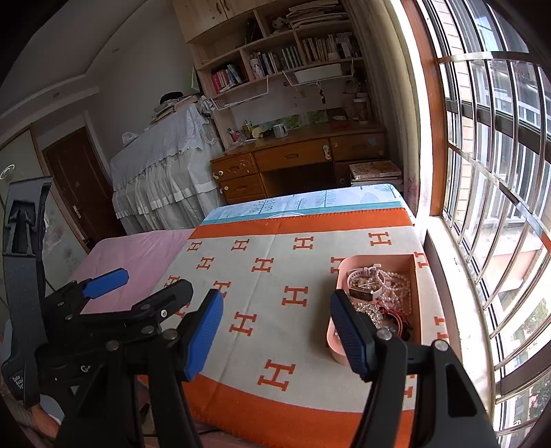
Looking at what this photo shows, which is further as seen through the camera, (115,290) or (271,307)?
(115,290)

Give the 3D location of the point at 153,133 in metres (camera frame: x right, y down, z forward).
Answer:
(-1.118, -0.944, 1.508)

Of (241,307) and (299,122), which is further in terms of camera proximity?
(299,122)

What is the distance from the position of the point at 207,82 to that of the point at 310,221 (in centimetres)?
153.2

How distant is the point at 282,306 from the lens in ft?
1.185

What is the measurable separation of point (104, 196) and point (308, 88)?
3.288 metres

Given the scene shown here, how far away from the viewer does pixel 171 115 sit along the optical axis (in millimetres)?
1384

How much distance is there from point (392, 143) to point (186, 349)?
1.262 meters

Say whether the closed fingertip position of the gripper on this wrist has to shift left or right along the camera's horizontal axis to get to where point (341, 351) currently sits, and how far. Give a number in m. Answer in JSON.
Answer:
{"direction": "right", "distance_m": 0.092}

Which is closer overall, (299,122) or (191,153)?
(191,153)

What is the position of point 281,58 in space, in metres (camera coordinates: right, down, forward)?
(0.036, -1.321, 1.139)

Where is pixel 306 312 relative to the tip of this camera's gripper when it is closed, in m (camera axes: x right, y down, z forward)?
(0.050, 0.089, 0.208)

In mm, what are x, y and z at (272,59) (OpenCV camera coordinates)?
(-30, -1295, 1129)

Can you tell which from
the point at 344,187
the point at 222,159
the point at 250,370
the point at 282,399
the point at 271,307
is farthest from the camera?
the point at 222,159

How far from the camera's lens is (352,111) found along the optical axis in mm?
1232

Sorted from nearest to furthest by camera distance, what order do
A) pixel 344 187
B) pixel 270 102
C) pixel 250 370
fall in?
pixel 250 370 < pixel 344 187 < pixel 270 102

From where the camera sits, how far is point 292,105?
4.808 ft

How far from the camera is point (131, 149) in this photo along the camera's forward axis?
1671mm

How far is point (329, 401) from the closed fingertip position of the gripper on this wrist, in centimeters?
20.5

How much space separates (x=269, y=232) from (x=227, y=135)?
135.0 cm

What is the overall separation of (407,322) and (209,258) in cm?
48.2

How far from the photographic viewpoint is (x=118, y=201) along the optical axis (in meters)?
1.881

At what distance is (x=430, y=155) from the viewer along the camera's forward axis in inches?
23.60

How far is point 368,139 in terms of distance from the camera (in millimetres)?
1019

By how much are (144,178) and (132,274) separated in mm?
1160

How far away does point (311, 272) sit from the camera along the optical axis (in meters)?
0.406

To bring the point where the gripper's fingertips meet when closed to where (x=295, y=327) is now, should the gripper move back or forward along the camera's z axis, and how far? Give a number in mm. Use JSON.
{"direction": "forward", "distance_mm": 189}
